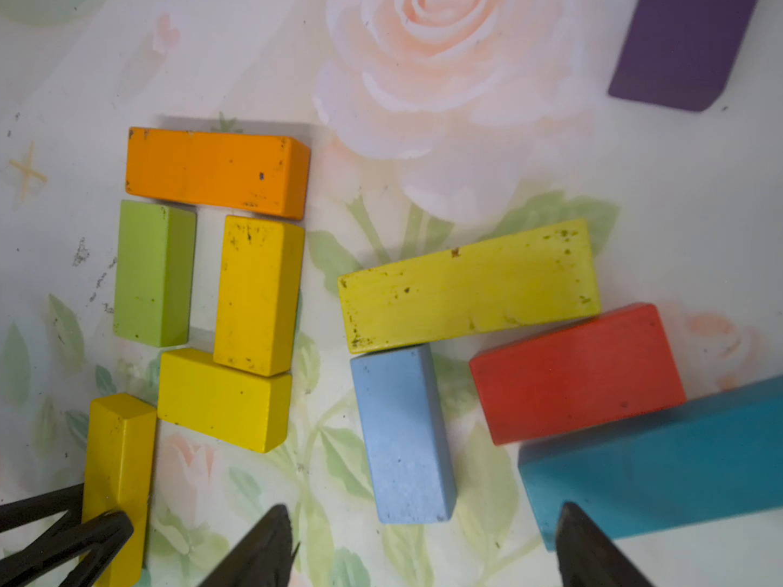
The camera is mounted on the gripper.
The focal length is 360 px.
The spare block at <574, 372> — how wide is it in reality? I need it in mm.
31 millimetres
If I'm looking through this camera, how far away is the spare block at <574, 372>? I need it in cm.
11.6 centimetres
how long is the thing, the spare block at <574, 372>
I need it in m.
0.059 metres
